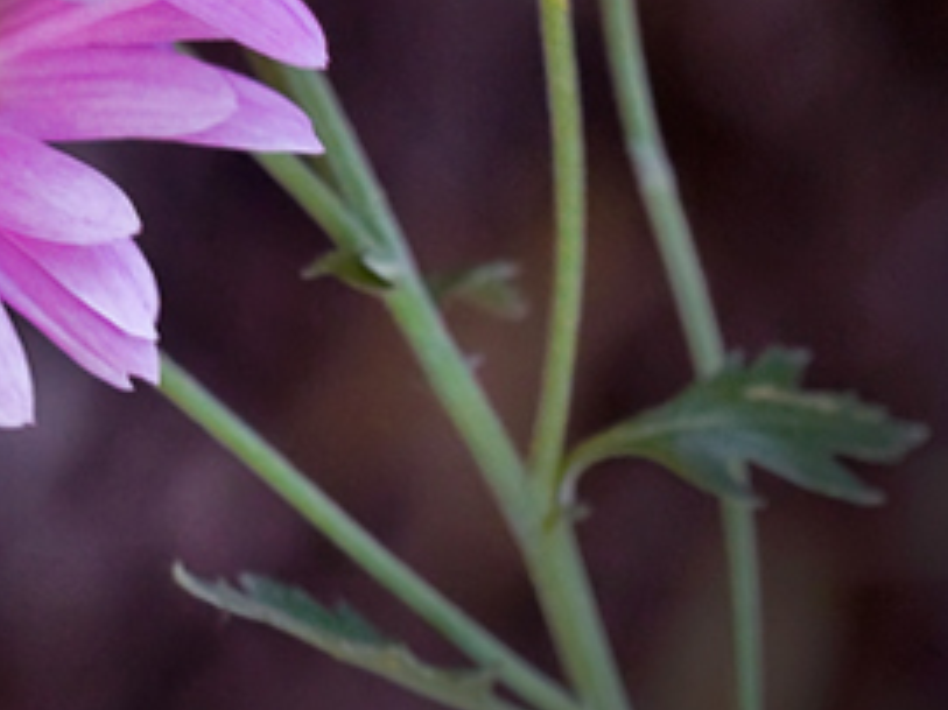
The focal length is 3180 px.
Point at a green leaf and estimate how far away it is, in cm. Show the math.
Location: (760, 431)
Edges: (585, 438), (925, 431)
Span in pixels = √((925 − 585)² + (438 − 431)²) = 340 px
True span ≈ 2.1 cm
Depth = focal length × true span / span in pixels = 3180 × 2.1 / 340 = 19.6 cm
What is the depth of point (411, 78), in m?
0.302
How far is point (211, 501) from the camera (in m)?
0.306
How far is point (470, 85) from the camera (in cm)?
30.3
